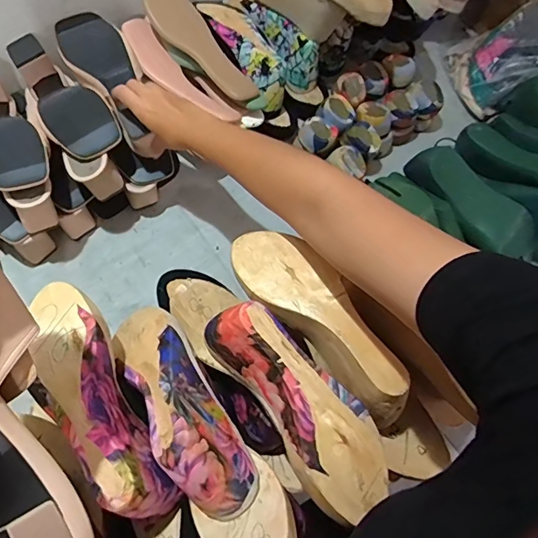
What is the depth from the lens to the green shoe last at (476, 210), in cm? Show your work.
Edges: (412, 158), (531, 256)
Actual size across the view ≈ 22.2 cm
Size in pixels = √((531 − 412)² + (256 − 158)²) = 154 px
Focal length ≈ 450 px
Distance from the camera = focal length × actual size / size in pixels = 450 × 22.2 / 154 = 64.9 cm
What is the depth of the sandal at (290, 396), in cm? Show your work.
Edges: (234, 304), (373, 507)
Actual size across the view ≈ 22.5 cm
Size in pixels = √((373 − 234)² + (507 − 304)²) = 246 px
Distance from the camera = focal length × actual size / size in pixels = 450 × 22.5 / 246 = 41.2 cm
